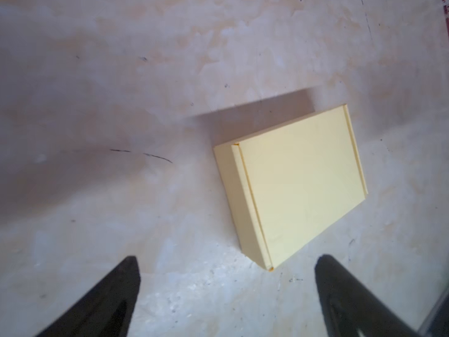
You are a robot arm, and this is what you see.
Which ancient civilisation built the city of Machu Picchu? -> The Inca
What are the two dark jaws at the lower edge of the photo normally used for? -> Gripping objects
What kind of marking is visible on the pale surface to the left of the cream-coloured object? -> A thin dark line
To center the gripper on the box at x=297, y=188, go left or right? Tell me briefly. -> Looks like right.
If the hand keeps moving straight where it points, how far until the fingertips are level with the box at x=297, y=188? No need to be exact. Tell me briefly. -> About 9 centimetres, forward only.
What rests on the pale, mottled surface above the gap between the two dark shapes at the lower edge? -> A pale yellow box
